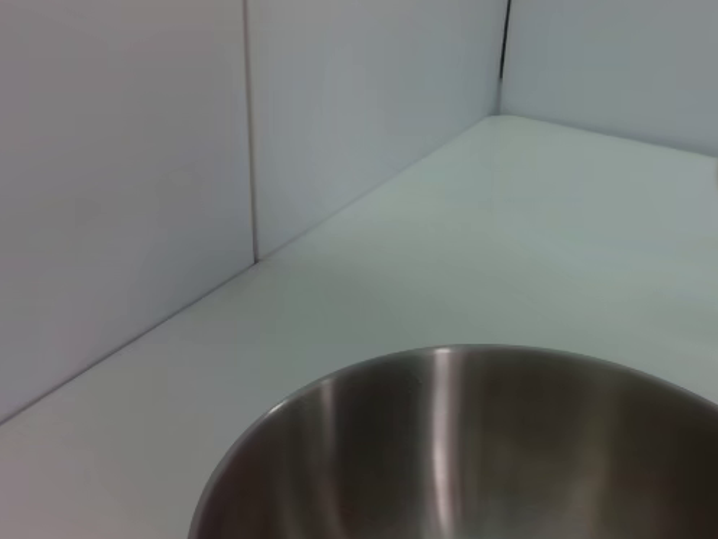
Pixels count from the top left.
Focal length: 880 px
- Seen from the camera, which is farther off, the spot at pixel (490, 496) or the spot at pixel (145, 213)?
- the spot at pixel (145, 213)
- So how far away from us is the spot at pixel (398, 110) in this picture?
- 28.3 inches
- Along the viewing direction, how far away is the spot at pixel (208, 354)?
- 20.5 inches
